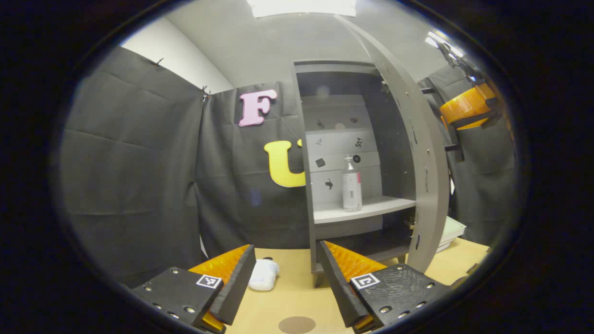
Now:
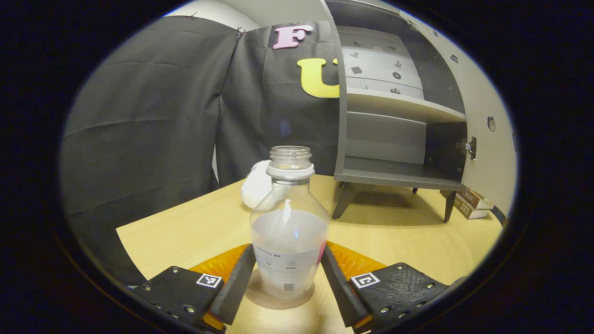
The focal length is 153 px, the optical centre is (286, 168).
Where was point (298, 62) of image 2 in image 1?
[265, 146]
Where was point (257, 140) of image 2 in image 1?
[238, 227]
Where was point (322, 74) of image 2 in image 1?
[288, 160]
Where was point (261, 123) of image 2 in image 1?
[238, 211]
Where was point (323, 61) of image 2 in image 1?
[289, 144]
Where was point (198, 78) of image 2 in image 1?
[172, 165]
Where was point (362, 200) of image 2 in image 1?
hidden
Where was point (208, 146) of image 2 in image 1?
[193, 233]
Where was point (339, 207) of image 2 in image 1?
[321, 285]
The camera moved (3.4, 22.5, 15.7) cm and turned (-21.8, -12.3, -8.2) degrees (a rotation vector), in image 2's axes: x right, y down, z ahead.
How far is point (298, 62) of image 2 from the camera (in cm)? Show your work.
Match in image 1: (265, 146)
Lens distortion: too large to triangulate
Estimated depth ≈ 74.3 cm
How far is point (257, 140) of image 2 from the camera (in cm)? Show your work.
Match in image 1: (238, 227)
Lens distortion: too large to triangulate
Estimated depth ≈ 95.1 cm
